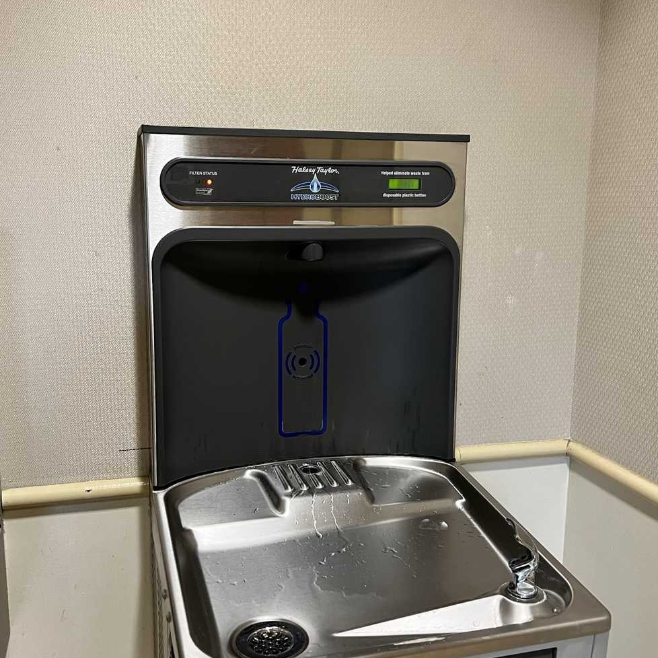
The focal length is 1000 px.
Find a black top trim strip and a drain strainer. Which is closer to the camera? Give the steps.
Black top trim strip: pixel (291, 132), depth ≈ 134.4 cm
Drain strainer: pixel (270, 641), depth ≈ 115.9 cm
Compare the depths: 115.9 < 134.4
Closer: drain strainer
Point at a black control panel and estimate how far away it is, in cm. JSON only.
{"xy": [305, 182], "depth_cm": 135.2}
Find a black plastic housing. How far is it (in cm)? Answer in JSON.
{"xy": [302, 344], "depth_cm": 141.7}
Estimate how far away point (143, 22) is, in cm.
135.5
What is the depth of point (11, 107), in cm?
132.9
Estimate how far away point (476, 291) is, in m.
1.562
